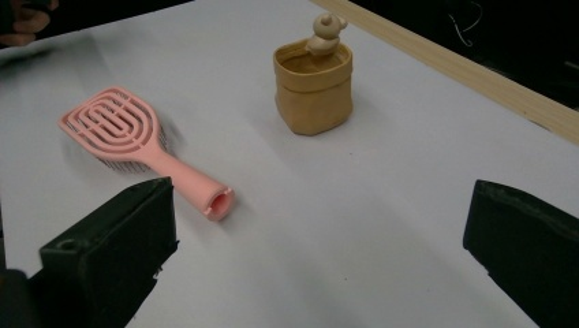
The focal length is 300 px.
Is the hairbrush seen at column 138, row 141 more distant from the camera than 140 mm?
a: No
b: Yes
b

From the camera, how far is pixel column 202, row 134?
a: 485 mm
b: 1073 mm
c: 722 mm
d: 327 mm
d

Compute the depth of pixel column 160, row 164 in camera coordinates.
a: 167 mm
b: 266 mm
b

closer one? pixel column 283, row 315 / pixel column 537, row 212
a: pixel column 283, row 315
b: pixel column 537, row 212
b

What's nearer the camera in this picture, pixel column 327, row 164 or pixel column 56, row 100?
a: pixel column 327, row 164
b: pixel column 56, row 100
a

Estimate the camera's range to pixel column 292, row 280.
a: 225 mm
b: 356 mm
a

